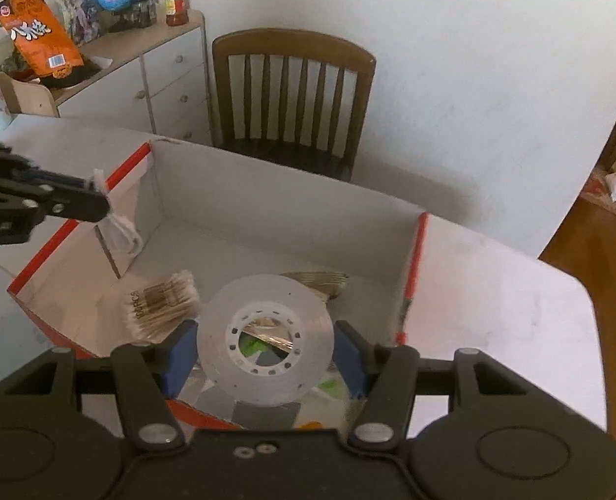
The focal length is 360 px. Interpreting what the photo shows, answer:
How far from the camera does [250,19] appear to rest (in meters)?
0.925

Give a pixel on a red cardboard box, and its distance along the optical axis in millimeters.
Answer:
(416, 251), 272 millimeters

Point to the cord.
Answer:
(123,227)

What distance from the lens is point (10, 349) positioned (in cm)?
27.7

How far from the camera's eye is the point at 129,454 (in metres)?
0.048

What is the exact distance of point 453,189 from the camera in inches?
44.33

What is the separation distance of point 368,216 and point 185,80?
0.935 metres

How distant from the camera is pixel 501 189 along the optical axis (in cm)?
105.7

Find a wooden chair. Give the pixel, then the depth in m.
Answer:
(293, 99), 1.030 m

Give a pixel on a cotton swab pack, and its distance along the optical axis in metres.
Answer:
(160,303), 0.311 metres

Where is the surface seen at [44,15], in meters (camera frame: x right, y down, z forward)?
(-0.473, -0.441, 0.441)

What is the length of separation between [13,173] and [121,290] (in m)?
0.212

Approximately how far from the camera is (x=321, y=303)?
0.491 ft

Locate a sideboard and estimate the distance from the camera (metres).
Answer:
(148, 60), 0.800 metres

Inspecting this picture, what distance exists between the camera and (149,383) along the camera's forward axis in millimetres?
71

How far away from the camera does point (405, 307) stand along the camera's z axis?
24.2 cm

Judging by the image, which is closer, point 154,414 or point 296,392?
point 154,414

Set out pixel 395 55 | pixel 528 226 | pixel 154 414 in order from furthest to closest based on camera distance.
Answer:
pixel 528 226 → pixel 395 55 → pixel 154 414

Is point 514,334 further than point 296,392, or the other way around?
point 514,334

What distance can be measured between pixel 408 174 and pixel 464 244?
76.5cm

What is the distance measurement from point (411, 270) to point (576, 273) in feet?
5.798

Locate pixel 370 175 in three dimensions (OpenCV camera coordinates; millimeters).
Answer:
(213, -247, 1201)
